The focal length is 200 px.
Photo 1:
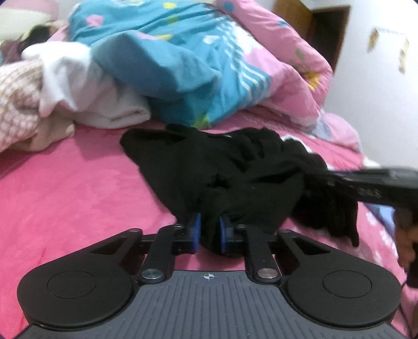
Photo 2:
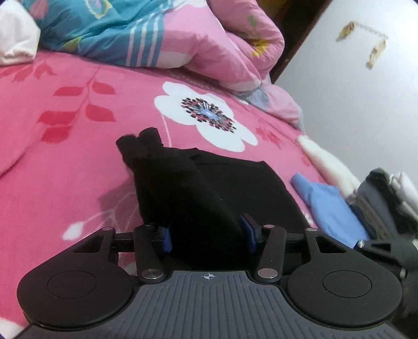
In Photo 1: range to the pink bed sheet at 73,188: 6.4 inches
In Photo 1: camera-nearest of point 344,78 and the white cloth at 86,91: the white cloth at 86,91
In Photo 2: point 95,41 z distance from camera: 11.7 inches
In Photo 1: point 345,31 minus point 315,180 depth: 44.8 inches
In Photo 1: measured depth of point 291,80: 17.8 inches
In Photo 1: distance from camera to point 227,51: 19.3 inches
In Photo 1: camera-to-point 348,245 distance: 7.3 inches
